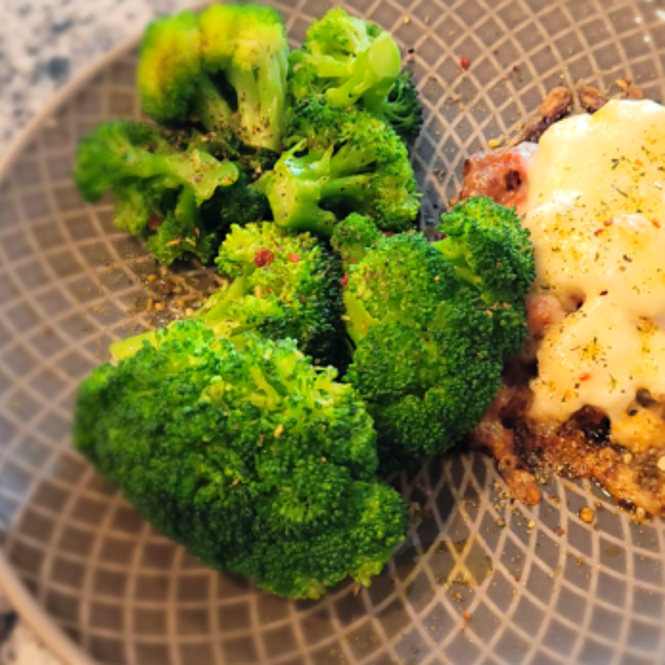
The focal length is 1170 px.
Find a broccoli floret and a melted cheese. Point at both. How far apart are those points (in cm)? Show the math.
Broccoli floret: pixel (244, 458), depth ≈ 26.3 cm
Melted cheese: pixel (656, 250), depth ≈ 29.0 cm
Offset across the image ≈ 10.9 cm
Depth offset = 29.0 − 26.3 = 2.7 cm
Straight-line distance = √(offset across the image² + depth offset²) = √(10.9² + 2.7²) = 11.2 cm
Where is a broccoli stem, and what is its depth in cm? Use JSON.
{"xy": [259, 104], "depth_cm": 31.0}
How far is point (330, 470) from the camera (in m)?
0.27
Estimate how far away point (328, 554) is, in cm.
26.9
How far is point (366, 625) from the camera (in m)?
0.28
